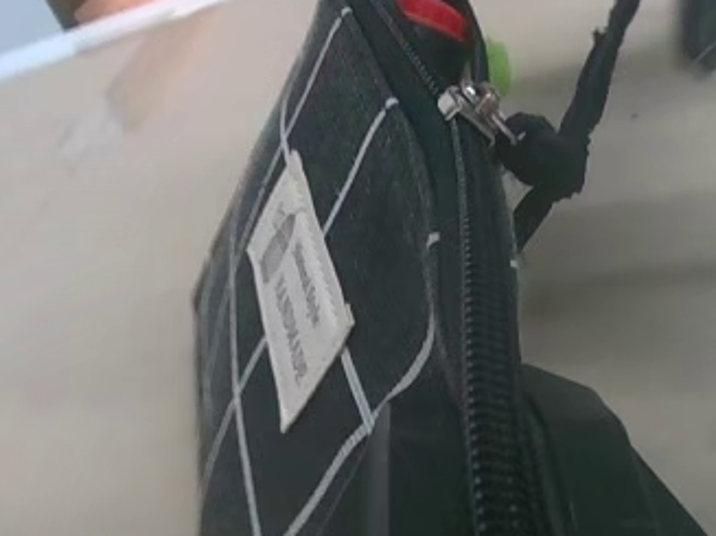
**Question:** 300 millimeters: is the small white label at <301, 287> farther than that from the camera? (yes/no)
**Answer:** No

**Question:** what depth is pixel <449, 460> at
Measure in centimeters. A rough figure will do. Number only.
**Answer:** 7

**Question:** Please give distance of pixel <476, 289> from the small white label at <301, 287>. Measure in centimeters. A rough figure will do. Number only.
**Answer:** 8

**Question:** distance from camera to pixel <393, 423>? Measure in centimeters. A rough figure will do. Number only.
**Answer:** 8

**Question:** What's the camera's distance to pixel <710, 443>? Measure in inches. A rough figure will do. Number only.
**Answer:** 7

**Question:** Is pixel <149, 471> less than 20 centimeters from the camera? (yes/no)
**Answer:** No

